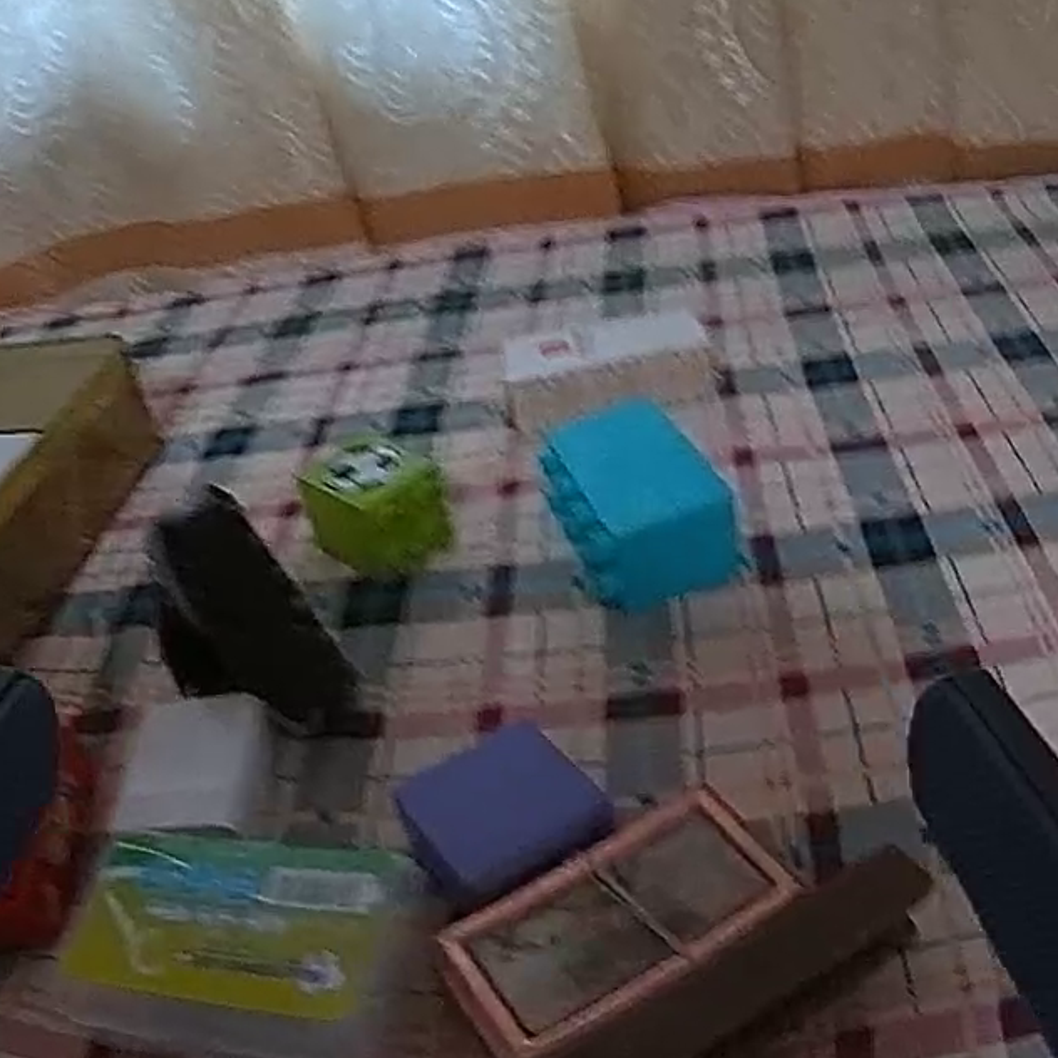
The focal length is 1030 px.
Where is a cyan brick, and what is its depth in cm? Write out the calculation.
Location: (640, 501)
Edges: (567, 540), (717, 470)
Size in pixels = √((717 − 567)² + (540 − 470)²) = 166 px
Physical size ≈ 4.9 cm
Depth = focal length × physical size ÷ size in pixels = 1030 × 4.9 ÷ 166 = 30.4 cm
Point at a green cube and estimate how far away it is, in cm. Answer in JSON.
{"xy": [375, 504], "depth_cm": 32.2}
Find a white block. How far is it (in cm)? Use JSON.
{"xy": [191, 760], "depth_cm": 24.7}
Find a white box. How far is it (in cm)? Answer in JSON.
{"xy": [606, 359], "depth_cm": 38.3}
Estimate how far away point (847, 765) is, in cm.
23.3
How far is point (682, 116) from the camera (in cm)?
55.0
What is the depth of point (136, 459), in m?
0.419
